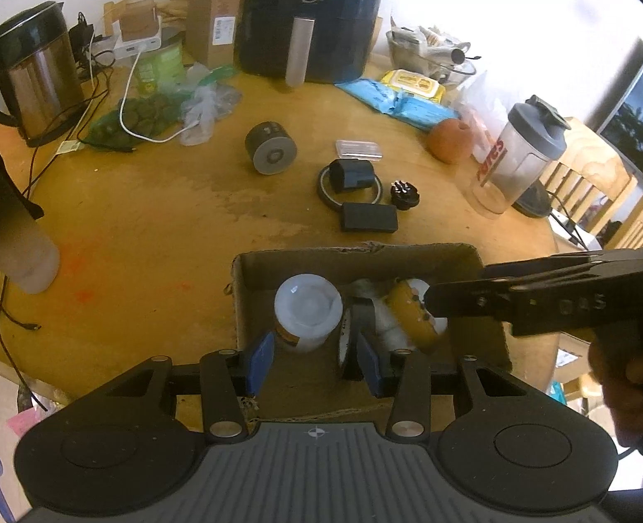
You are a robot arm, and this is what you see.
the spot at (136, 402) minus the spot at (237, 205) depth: -29.6 cm
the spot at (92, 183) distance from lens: 33.7 cm
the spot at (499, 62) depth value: 66.3 cm
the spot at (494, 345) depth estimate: 24.9 cm
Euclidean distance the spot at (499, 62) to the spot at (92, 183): 103.8 cm
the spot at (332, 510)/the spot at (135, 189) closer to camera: the spot at (332, 510)
